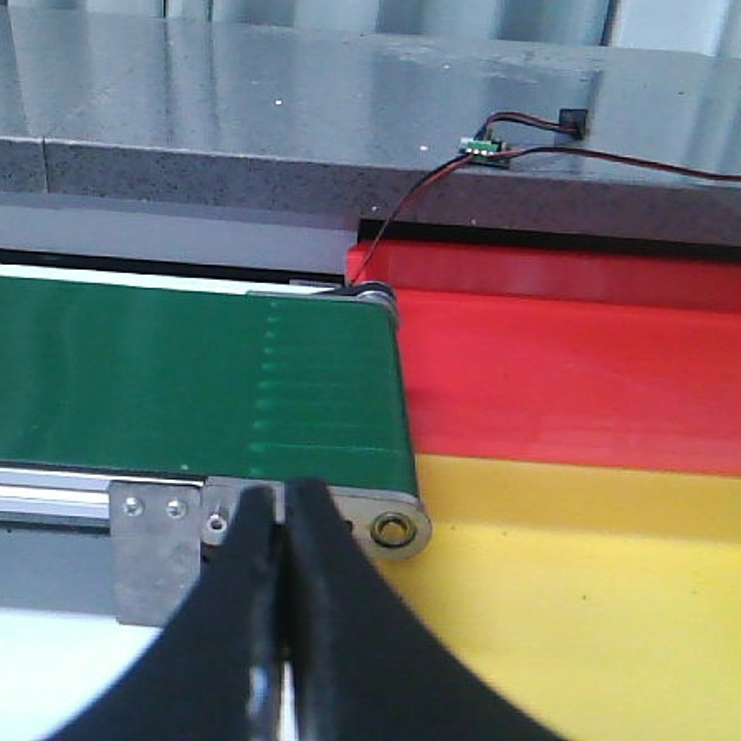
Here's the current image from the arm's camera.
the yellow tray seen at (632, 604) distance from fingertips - 27.3 cm.
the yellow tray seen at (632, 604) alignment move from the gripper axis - 14.1 cm right, 15.3 cm down.
